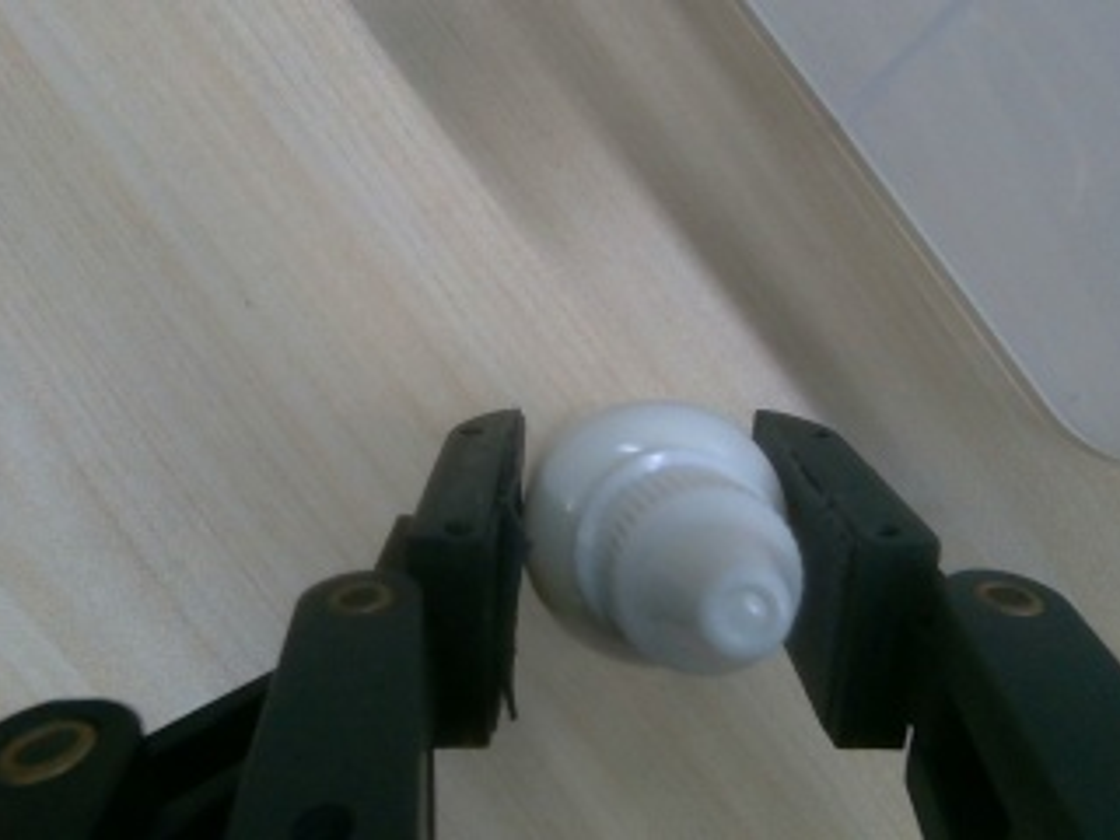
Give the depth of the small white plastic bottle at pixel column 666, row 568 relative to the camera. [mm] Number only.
74
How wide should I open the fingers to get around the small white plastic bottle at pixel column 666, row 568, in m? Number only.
0.029
